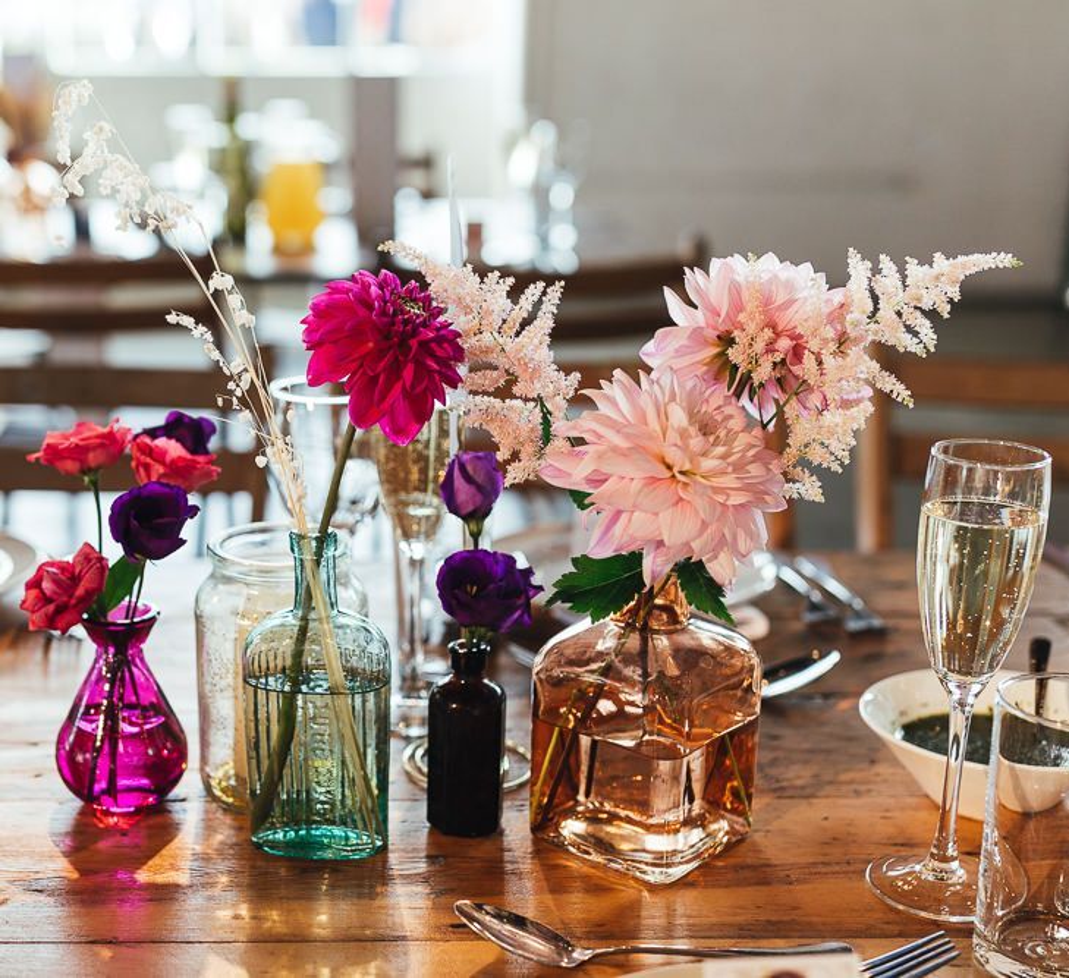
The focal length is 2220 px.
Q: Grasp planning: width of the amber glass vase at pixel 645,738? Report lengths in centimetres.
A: 10.2 cm.
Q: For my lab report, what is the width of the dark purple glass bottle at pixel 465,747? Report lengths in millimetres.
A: 36 mm.
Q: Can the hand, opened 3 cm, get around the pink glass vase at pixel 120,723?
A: No.
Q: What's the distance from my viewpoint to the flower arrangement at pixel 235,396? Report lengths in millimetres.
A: 976 mm.
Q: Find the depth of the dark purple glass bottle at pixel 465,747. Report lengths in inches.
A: 40.9 in.
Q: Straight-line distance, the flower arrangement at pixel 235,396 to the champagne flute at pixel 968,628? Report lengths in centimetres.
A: 33.7 cm.
